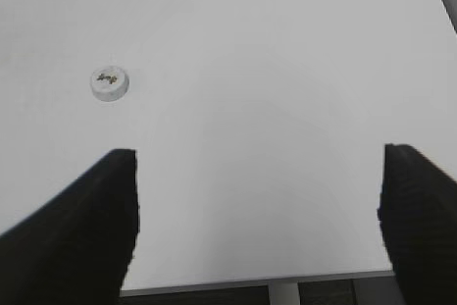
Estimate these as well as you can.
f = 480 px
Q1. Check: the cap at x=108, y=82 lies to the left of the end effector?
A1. yes

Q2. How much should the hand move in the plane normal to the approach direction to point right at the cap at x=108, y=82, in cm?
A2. left: 12.2 cm, then down: 9.1 cm

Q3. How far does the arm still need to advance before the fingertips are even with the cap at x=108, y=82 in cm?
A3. 26.3 cm

